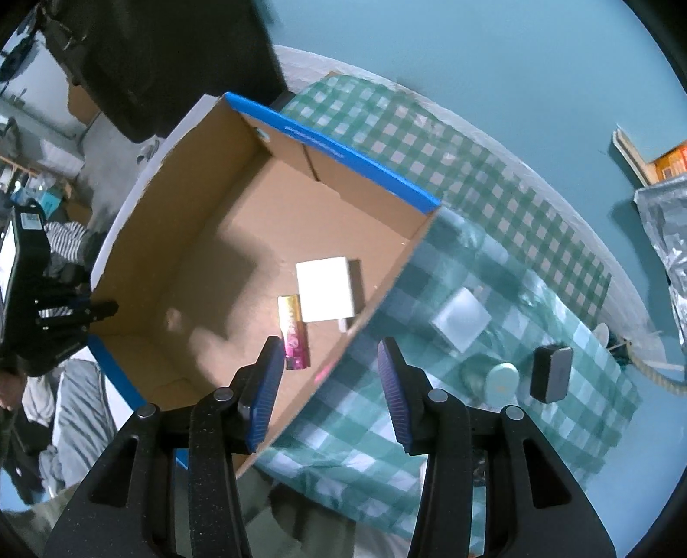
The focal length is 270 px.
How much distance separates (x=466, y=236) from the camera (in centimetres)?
28.0

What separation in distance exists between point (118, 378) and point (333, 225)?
290mm

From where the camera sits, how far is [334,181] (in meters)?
0.262

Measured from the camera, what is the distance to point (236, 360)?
28.3 centimetres

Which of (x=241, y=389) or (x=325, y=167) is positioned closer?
(x=241, y=389)

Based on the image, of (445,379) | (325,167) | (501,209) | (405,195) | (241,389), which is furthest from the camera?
(501,209)

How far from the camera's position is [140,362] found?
23.7cm

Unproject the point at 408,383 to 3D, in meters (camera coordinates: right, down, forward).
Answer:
(0.022, 0.034, 0.082)

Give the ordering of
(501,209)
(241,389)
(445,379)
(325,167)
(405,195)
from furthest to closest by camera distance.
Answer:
1. (501,209)
2. (445,379)
3. (325,167)
4. (405,195)
5. (241,389)

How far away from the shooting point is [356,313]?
0.920 feet

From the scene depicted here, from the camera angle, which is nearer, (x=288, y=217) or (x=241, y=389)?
(x=241, y=389)

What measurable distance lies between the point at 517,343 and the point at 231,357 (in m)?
0.340

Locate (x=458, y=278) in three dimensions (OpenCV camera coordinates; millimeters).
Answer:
(128, -1, 278)

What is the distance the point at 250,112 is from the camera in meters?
0.207

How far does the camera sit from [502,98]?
0.438 meters

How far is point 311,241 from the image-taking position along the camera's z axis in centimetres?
29.1

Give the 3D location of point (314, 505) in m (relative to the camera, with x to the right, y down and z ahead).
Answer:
(-0.033, 0.301, 0.260)

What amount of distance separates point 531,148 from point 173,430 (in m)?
0.796

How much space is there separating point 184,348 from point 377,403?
244 millimetres

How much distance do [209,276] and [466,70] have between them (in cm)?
67.4

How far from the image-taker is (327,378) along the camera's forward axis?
276mm

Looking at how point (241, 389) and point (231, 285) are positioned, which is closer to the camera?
point (241, 389)

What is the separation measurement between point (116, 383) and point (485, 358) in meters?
0.386
